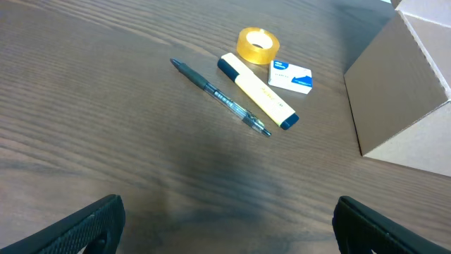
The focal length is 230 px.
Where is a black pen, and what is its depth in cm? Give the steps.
Location: (198, 80)
Endpoints: (171, 58), (270, 135)
Size in pixels = sqrt((270 - 171)**2 + (135 - 58)**2) = 125 px
Actual size ~ 14.4 cm
Depth = focal length * actual size / size in pixels = 230 * 14.4 / 125 = 26.5 cm
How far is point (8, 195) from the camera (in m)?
0.167
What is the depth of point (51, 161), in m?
0.185
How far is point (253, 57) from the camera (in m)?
0.295
